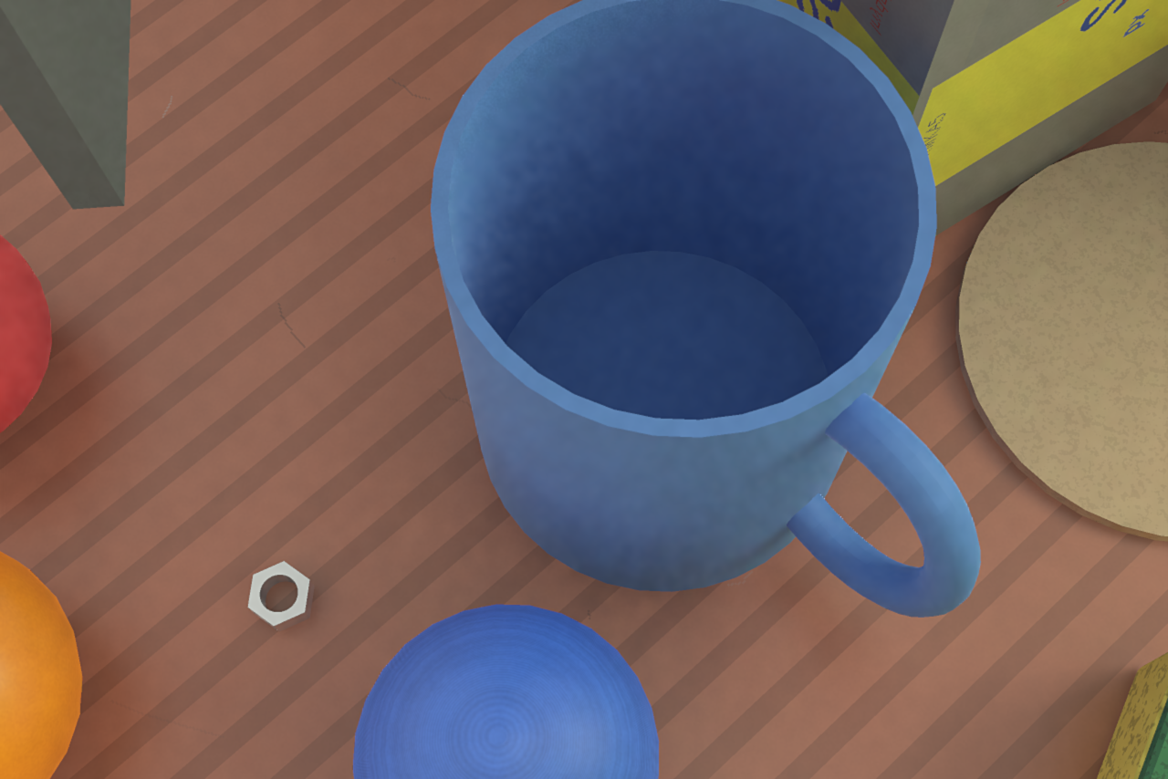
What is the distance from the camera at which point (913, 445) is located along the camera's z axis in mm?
273

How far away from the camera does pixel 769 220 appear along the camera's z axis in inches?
13.97

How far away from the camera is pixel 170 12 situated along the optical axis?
0.42 m

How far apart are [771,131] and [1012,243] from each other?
0.311 feet

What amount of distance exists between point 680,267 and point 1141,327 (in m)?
0.11

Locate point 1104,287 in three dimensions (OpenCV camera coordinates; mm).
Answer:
(125, -24, 383)

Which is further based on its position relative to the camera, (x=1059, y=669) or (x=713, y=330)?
(x=713, y=330)

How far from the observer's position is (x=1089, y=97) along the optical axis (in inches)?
14.47

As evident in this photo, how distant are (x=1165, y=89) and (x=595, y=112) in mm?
171

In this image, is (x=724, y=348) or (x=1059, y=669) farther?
(x=724, y=348)

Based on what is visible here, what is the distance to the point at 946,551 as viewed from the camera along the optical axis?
279mm

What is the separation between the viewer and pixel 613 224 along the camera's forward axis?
0.37m

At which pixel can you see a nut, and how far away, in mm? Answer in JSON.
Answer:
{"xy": [270, 580], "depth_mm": 360}

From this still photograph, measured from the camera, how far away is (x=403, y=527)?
0.37m

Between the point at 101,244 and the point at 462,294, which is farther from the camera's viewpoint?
the point at 101,244

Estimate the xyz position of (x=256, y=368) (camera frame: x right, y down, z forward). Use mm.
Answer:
(-78, -5, 383)

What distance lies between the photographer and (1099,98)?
1.224 feet

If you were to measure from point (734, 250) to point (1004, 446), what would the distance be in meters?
0.08
